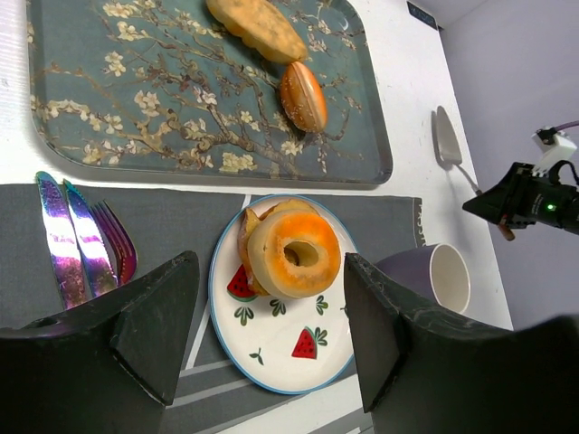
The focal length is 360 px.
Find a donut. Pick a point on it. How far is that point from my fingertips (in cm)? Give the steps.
Where the fingertips would meet: pixel (269, 260), depth ≈ 14.9 cm
Donut: pixel (308, 266), depth ≈ 33.4 cm
Forward = object depth − fingertip depth = 33.4 − 14.9 = 18.5 cm
Right of the fingertips ≈ 3.0 cm
Down from the fingertips ≈ 2.6 cm
Distance = √(forward² + right² + down²) = √(18.5² + 3.0² + 2.6²) = 18.9 cm
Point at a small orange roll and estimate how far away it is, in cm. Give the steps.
Location: (302, 97)
Opposite edges: (287, 67), (319, 131)
Span in pixels = √((319 − 287)² + (131 − 67)²) = 72 px
Real span ≈ 8.2 cm
Depth = focal length × real span ÷ span in pixels = 360 × 8.2 ÷ 72 = 41.0 cm
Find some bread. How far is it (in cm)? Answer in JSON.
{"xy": [254, 20], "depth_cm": 39.3}
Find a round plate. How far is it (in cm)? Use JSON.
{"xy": [290, 345], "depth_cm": 36.7}
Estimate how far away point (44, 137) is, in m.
0.270
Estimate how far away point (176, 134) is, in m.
0.348
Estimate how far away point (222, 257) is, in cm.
34.0
